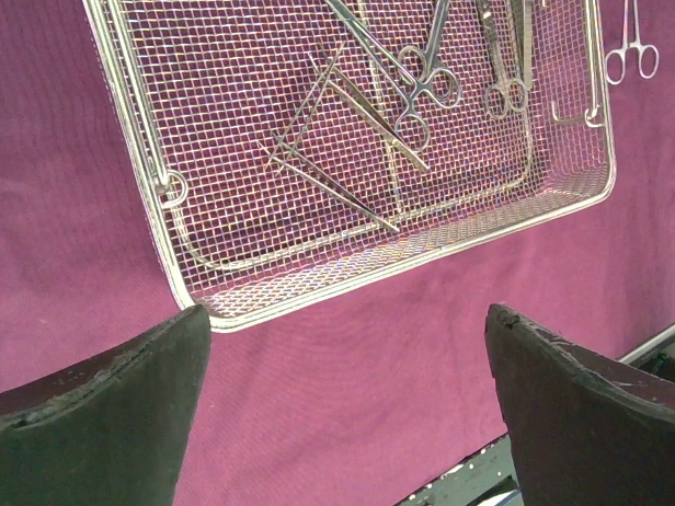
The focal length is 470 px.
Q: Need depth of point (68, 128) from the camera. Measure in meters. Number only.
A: 0.250
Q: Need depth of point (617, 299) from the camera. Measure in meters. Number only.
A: 0.497
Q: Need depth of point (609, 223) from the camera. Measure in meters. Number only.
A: 0.481
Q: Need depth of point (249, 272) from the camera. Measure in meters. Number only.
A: 0.299
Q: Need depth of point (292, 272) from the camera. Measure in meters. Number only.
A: 0.309
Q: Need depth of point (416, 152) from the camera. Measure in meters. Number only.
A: 0.351
